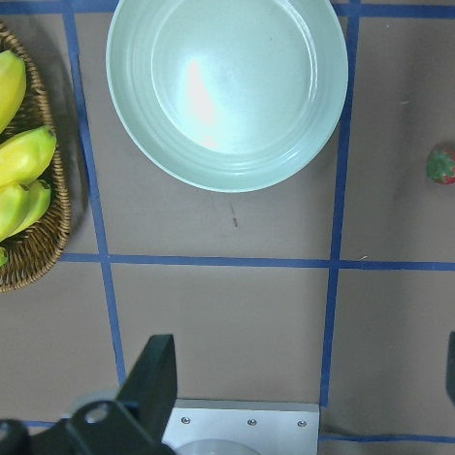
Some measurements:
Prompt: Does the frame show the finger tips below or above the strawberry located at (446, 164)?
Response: below

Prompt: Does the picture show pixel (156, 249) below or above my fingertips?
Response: above

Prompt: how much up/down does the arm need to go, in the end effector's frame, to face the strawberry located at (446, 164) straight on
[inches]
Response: up by 2

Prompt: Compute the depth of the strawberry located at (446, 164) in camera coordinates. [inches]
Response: 16

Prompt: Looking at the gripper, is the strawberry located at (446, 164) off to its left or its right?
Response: right

